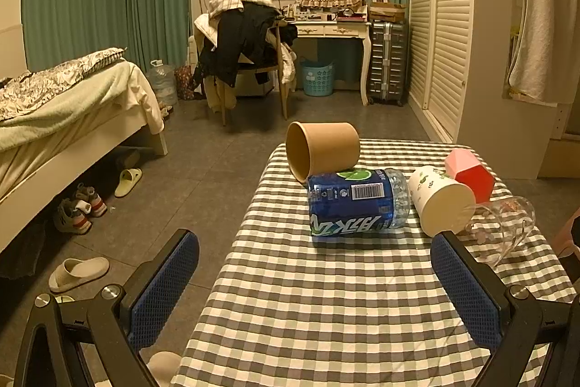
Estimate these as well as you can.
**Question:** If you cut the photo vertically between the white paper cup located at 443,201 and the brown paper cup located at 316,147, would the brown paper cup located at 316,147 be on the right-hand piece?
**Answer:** no

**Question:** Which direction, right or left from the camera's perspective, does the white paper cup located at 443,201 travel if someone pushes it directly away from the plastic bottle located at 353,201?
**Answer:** right

